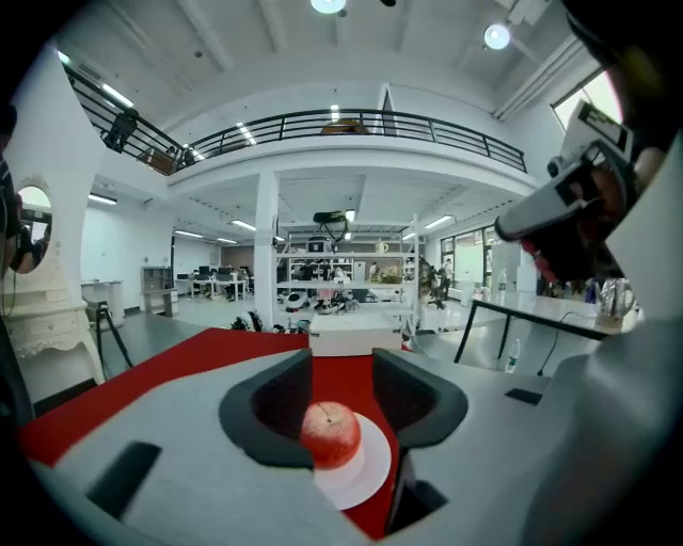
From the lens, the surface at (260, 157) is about 1.99 meters away.
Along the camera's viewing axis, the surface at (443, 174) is 1.96 meters out.
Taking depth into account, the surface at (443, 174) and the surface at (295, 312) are 3.00 meters apart.
